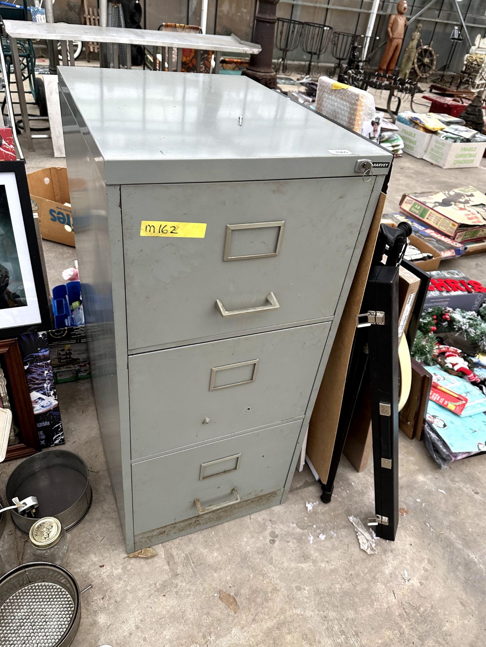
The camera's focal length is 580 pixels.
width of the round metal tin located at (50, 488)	0.20m.
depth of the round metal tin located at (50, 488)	1.45m.
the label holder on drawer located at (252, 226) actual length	0.10m.
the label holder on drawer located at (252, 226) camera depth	0.97m.
